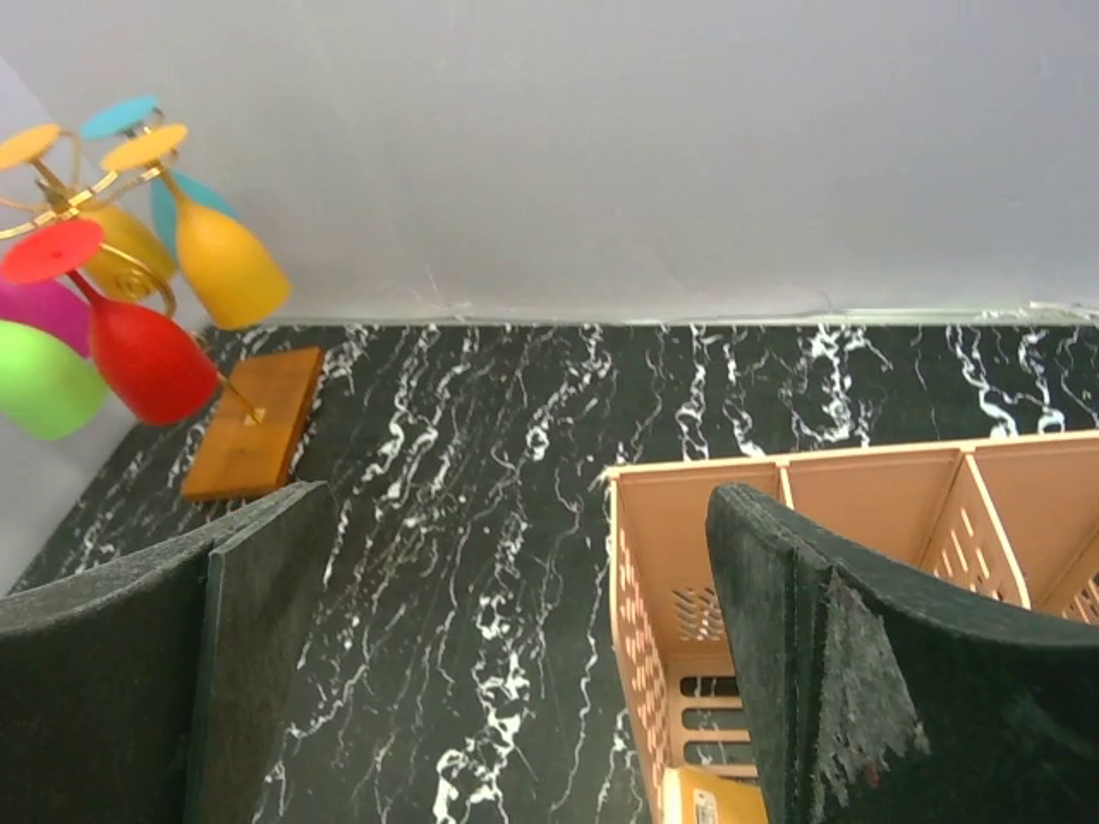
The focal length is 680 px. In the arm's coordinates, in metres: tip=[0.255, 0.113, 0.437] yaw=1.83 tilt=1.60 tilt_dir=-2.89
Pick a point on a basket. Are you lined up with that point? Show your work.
Basket: pixel (993, 515)
Going straight down, the gripper lands at: (658, 789)
Error right in the picture ≈ 0.163 m
Error up in the picture ≈ 0.063 m
Picture right, in the arm's axes = (cos(yaw), sin(yaw)) = (cos(1.83), sin(1.83)) = (-0.256, 0.967)
Picture up, in the arm's axes = (-sin(yaw), cos(yaw)) = (-0.967, -0.256)
Move = error right × picture right + error up × picture up = 0.163 × (-0.256, 0.967) + 0.063 × (-0.967, -0.256) = (-0.103, 0.141) m
Goal = tip + move = (0.255, 0.113) + (-0.103, 0.141) = (0.152, 0.254) m
Distance to move = √((-0.103)² + 0.141²) = 0.175 m
Lined up (within 0.02 m)? 0.175 ≥ 0.02, so no
